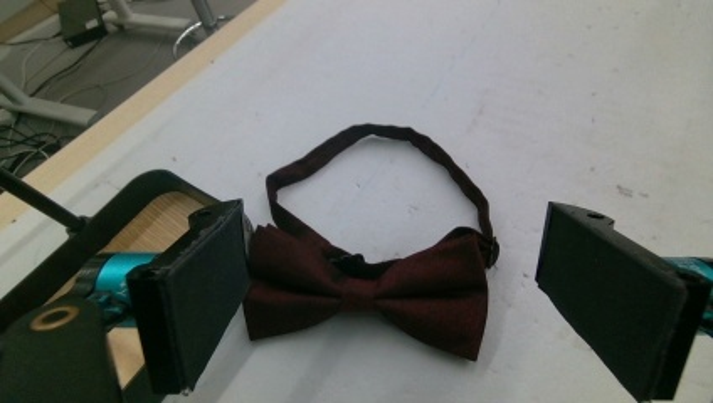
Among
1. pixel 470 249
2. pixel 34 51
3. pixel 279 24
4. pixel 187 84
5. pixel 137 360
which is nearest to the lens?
pixel 470 249

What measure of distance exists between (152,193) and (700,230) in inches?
12.52

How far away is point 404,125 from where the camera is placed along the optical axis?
26.2 centimetres

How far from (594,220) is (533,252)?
125 millimetres

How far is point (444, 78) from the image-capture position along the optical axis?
0.28m

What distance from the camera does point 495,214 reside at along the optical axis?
213mm

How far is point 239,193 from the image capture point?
247 mm

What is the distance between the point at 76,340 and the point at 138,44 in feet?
6.38

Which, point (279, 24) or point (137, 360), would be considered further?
point (279, 24)

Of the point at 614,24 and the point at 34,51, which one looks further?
the point at 34,51

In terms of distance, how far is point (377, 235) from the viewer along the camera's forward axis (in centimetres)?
21.5

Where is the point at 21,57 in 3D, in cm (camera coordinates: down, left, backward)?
(-66.3, 155.2, -167.8)

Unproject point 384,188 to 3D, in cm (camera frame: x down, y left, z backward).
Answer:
(-0.8, -1.7, -23.3)

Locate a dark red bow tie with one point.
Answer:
(370, 284)

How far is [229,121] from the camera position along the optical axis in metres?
0.29

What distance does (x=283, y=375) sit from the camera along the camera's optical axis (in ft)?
0.59

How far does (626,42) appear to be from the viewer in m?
0.28

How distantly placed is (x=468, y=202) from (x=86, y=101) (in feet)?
5.59
